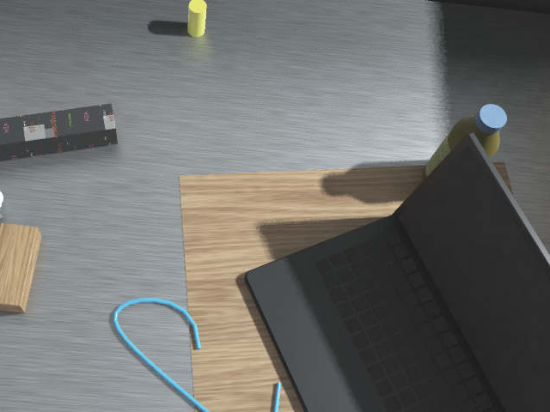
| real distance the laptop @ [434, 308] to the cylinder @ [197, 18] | 467 mm |
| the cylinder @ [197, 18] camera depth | 931 mm |
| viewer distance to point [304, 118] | 939 mm |
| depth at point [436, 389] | 806 mm |
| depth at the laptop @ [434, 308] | 844 mm |
